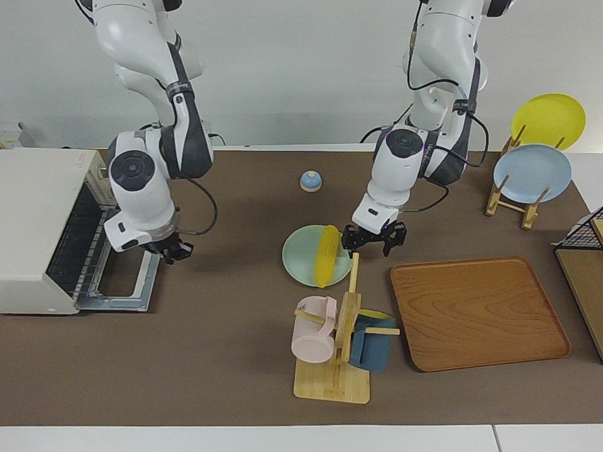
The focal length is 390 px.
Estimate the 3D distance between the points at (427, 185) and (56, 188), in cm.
98.0
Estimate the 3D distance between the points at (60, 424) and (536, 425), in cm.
96.7
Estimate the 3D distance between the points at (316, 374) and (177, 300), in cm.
37.9
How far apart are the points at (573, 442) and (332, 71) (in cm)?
150.2
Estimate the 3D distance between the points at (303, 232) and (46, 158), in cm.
65.4
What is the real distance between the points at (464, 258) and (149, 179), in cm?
79.6
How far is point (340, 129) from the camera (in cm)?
196.7
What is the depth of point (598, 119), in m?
1.981
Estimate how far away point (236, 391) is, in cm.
82.4
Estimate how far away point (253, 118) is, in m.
1.903
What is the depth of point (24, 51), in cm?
157.2
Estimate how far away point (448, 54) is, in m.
0.749
